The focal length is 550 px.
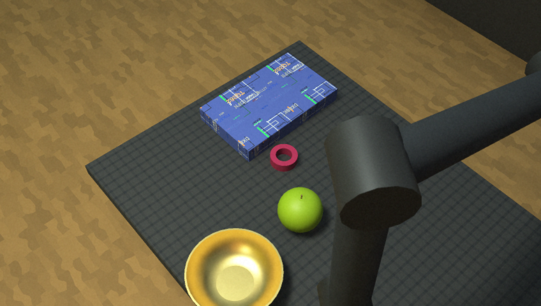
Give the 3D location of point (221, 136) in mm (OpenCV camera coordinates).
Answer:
(-98, -33, 1117)

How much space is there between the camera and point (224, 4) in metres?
2.39

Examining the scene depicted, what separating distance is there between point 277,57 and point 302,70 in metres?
0.10

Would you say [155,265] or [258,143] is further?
[155,265]

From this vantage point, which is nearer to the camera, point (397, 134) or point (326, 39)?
point (397, 134)

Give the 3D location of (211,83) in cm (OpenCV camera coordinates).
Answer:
(-22.4, -26.5, 210.2)

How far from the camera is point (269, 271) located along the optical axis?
92.4 cm

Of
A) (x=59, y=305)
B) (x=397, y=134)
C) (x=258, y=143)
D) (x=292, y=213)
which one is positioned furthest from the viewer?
(x=59, y=305)

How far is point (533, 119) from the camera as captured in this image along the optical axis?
653 mm

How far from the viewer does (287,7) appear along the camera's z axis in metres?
2.38

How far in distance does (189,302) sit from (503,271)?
910 mm

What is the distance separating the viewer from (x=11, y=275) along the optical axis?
1613mm

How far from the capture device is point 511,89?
0.64 metres

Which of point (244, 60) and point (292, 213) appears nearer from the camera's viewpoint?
point (292, 213)

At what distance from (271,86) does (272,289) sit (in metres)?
0.45

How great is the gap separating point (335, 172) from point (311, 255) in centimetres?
49.7

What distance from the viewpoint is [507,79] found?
2133mm

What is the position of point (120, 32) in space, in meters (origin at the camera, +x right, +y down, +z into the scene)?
(-0.617, -0.496, 2.276)

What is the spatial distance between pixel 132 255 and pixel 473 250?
1.04 m

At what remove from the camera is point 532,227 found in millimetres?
1000

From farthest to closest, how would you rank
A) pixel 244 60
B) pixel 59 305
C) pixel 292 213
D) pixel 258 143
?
1. pixel 244 60
2. pixel 59 305
3. pixel 258 143
4. pixel 292 213

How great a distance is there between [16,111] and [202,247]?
137.8cm

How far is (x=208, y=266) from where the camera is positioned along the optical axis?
935mm
